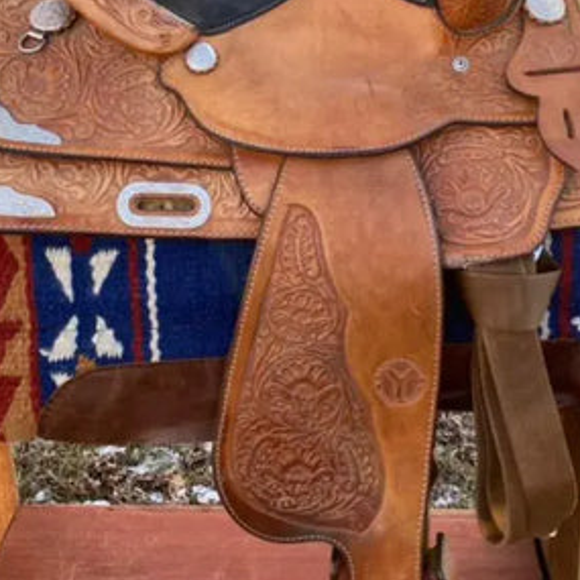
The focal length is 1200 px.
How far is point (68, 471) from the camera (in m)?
1.73
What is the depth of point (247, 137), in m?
1.05
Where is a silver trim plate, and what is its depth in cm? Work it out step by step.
Position in the image: (163, 216)
Edge pixels: (117, 204), (212, 208)
Apparent size = sqrt((212 - 117)^2 + (208 - 204)^2) = 95 px
Actual size ≈ 8.4 cm
Depth = focal length * actual size / apparent size = 1200 * 8.4 / 95 = 106.1 cm
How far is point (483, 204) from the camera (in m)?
1.05
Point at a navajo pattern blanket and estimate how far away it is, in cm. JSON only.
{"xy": [182, 298], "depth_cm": 107.4}
